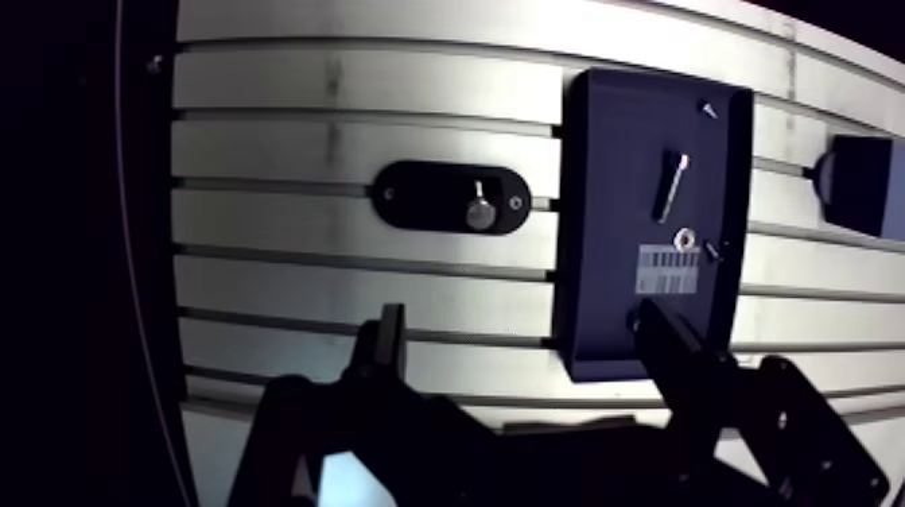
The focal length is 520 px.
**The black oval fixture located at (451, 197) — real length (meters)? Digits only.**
0.108

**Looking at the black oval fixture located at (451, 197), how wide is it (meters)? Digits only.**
0.044

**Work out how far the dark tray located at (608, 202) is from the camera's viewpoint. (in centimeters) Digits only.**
33.5

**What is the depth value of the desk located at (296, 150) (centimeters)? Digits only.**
33.6

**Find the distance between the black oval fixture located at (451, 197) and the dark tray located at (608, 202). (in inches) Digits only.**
4.2

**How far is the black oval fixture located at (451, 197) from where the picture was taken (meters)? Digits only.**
0.332

